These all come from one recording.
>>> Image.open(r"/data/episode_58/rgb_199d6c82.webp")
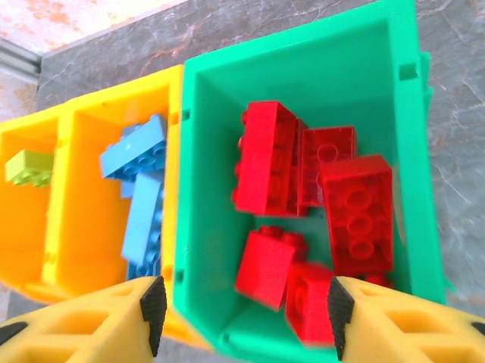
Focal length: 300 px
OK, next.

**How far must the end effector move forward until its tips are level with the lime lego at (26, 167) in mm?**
Approximately 167mm

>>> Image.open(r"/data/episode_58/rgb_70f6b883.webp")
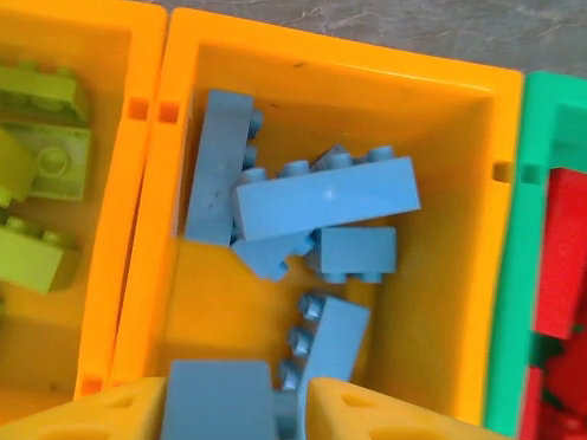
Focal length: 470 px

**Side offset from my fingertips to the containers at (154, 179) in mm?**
Left by 26mm

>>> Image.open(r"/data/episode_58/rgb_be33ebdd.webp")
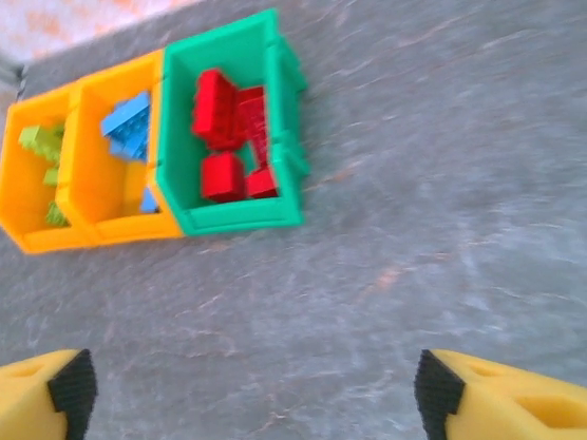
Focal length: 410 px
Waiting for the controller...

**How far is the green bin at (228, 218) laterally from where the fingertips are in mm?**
Left by 23mm

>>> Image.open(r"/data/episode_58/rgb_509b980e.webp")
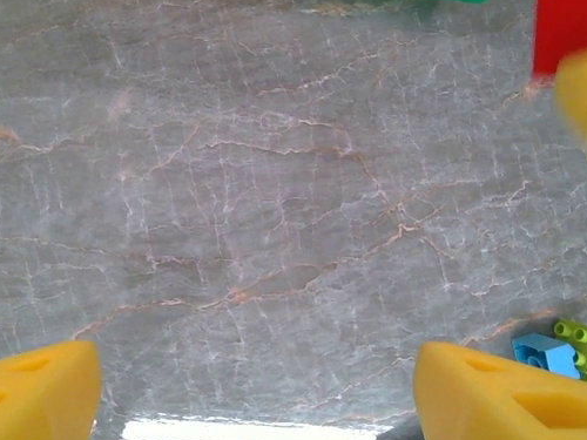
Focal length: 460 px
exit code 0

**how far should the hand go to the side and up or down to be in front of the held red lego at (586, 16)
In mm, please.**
Right by 121mm; up by 57mm

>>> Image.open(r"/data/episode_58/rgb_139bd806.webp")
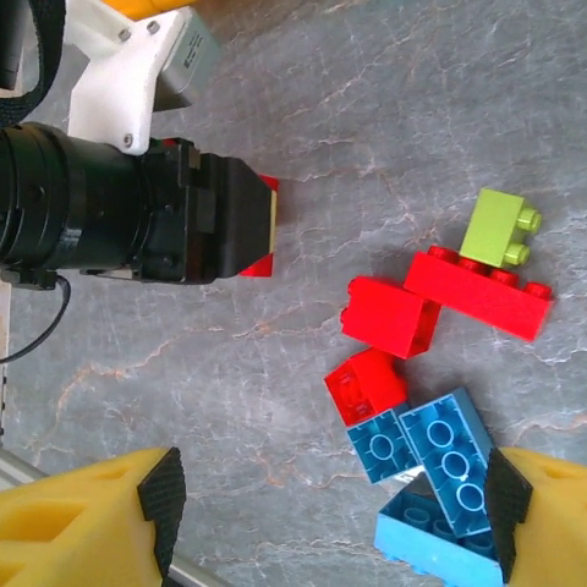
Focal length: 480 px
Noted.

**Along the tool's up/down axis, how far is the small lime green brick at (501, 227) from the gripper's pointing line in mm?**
Up by 5mm

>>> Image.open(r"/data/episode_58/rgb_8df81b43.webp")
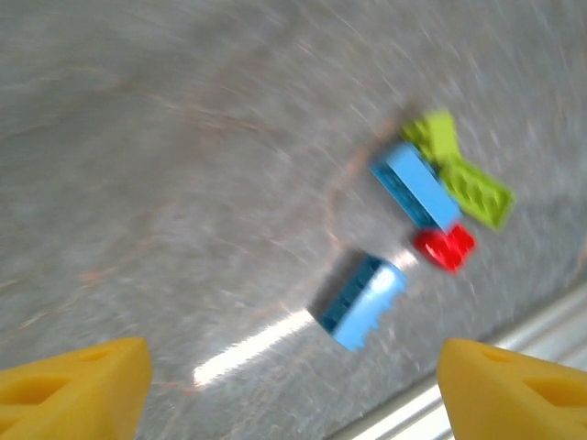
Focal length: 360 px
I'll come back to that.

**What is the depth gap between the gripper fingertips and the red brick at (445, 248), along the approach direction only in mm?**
Approximately 161mm

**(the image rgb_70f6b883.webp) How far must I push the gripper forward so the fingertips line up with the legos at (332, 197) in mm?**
Approximately 82mm

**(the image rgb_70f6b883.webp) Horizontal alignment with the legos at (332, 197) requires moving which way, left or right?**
Right

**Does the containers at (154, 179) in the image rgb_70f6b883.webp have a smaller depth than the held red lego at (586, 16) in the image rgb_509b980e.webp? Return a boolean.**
True

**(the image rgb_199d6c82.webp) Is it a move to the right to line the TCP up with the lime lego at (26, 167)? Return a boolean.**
False

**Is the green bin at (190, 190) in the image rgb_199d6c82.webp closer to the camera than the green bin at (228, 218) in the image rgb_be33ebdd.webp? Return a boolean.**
True

